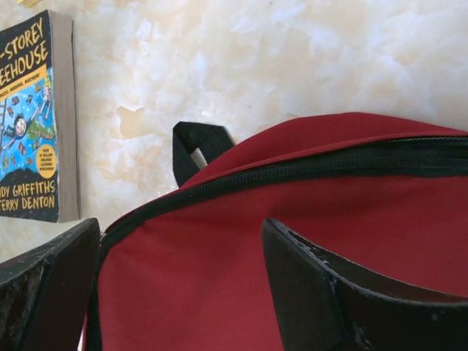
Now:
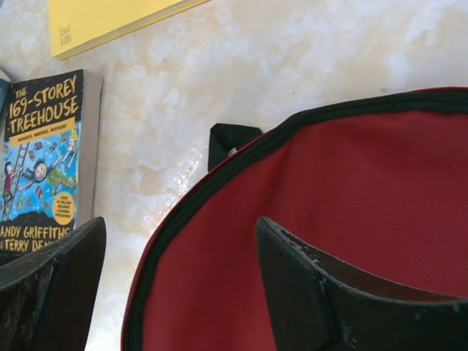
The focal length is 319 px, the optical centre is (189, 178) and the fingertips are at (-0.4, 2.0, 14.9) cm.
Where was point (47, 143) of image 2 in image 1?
[23, 97]
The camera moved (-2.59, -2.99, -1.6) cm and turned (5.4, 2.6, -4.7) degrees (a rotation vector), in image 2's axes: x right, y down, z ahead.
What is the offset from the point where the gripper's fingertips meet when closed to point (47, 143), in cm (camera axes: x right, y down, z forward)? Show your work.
Same point in image 1: (23, 97)
Lens distortion: small
Without the rotation = (23, 97) rotated by (-5.4, -2.6, 4.7) degrees = (14, 113)
Disparity in x = 14 - 47 = -33 px
Pixels from centre = 14 - 189 = -175 px
Depth = (focal length · move right - pixels from centre · move ahead) / disparity = (319 · (-2.59) - (-175) · (-1.6)) / (-33) = (-826.21 - 280) / (-33) = -1106.21 / (-33) = 33.5 cm
Right of the camera = (x - centre x) · depth / focal length = (47 - 189) · 33.5 / 319 = -14.9 cm
Down from the camera = (y - centre y) · depth / focal length = (143 - 178) · 33.5 / 319 = -3.7 cm
Offset = (right, down, depth) - fingertips = (-14.9, -3.7, 33.5) - (-0.4, 2.0, 14.9) = (-14.5, -5.7, 18.6) cm
Between the fingers? no
